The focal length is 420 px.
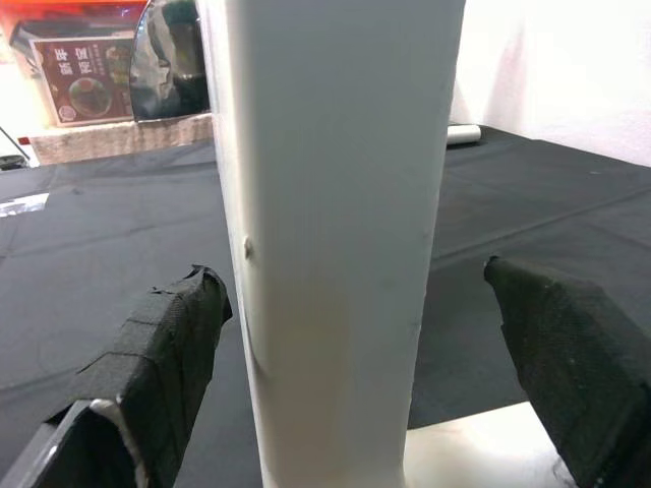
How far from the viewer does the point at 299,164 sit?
0.224 feet

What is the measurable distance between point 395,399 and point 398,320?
24 millimetres

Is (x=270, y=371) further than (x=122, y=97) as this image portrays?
No

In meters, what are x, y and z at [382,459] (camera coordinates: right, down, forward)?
(0.014, 0.056, 0.109)

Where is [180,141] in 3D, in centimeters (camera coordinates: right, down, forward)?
(-38.4, -26.9, 106.9)

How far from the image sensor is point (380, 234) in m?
0.08

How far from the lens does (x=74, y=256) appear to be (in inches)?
14.51

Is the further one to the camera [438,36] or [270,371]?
[270,371]

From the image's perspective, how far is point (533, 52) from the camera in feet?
1.98

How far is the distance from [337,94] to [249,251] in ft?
0.10

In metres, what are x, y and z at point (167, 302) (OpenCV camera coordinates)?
(-0.031, 0.011, 0.079)

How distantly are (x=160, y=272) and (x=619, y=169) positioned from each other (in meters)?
0.52

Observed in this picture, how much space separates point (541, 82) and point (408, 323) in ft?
2.11

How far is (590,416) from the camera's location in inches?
2.66

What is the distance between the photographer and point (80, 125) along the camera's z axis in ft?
3.25

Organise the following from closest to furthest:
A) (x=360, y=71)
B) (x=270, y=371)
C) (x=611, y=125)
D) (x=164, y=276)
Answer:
(x=360, y=71), (x=270, y=371), (x=164, y=276), (x=611, y=125)

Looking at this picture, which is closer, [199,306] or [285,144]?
[285,144]

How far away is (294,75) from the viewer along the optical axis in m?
0.06

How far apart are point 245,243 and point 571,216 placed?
395 mm

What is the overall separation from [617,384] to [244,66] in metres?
0.07

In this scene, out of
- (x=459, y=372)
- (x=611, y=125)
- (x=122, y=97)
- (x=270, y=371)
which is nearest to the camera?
(x=270, y=371)

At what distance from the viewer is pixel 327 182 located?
7.0cm

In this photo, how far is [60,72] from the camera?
0.94 m
